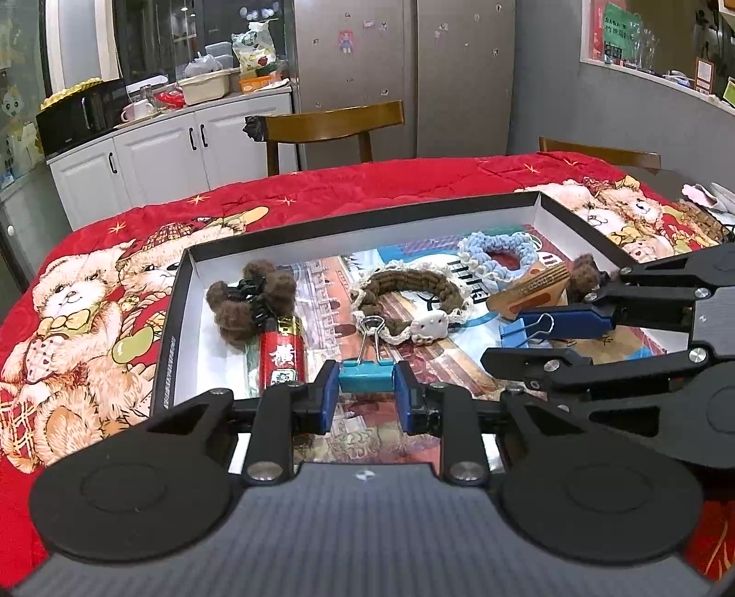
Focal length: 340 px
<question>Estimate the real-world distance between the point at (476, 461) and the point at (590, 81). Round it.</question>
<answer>55 inches.</answer>
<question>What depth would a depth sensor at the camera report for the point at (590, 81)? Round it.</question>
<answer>35 inches.</answer>
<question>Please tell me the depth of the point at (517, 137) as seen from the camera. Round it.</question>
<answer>54 inches.</answer>
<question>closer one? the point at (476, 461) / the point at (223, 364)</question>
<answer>The point at (476, 461).</answer>
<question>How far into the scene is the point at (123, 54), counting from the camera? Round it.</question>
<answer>50 inches.</answer>
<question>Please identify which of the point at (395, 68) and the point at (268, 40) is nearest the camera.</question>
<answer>The point at (395, 68).</answer>
